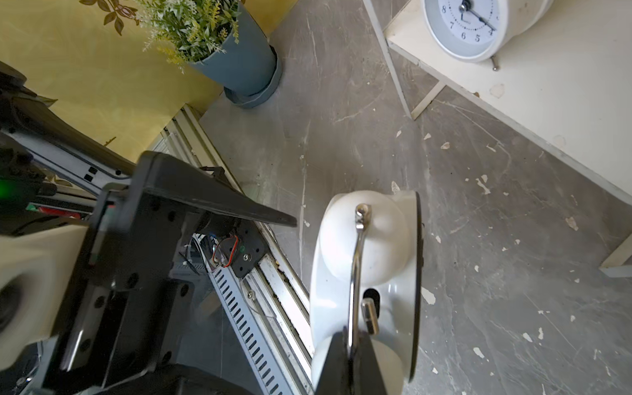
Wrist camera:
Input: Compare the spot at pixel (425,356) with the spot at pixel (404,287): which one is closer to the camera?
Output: the spot at pixel (404,287)
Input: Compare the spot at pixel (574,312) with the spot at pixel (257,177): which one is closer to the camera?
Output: the spot at pixel (574,312)
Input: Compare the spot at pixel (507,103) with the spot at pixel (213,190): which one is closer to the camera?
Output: the spot at pixel (213,190)
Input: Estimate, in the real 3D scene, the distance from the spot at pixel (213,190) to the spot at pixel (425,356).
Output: approx. 31.4 cm
